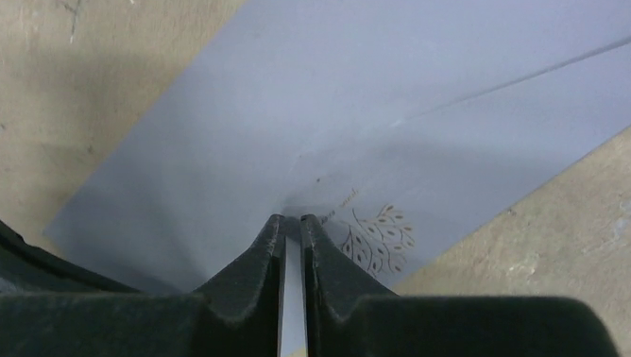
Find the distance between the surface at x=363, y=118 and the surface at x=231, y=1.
about 6.0 cm
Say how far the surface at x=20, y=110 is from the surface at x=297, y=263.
about 13.0 cm
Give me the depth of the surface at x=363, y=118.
about 14.2 cm
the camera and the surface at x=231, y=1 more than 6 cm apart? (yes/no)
yes
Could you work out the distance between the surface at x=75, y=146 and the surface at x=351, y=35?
about 11.8 cm
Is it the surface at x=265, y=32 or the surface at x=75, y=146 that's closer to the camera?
the surface at x=265, y=32
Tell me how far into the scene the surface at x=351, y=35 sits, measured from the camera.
about 13.5 cm
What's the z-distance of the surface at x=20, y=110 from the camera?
about 16.2 cm
